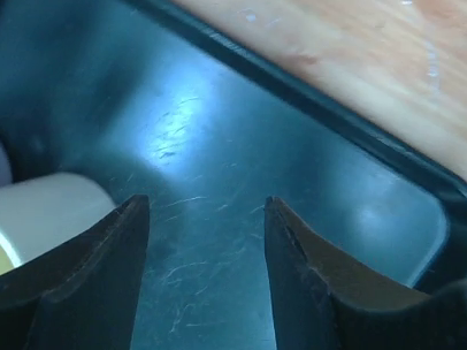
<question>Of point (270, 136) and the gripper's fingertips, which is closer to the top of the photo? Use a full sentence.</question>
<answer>Point (270, 136) is closer to the top edge than the gripper's fingertips.</answer>
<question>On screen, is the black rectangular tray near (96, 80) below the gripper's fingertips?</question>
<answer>No.</answer>
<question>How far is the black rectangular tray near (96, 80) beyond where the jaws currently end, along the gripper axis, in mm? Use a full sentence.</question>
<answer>In the gripper's forward direction, the gap from the tips to the black rectangular tray near (96, 80) measures 130 mm.</answer>
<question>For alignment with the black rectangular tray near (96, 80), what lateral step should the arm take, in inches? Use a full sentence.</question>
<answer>The lateral offset of the black rectangular tray near (96, 80) from the gripper fingertips is 2.9 in to the left.</answer>
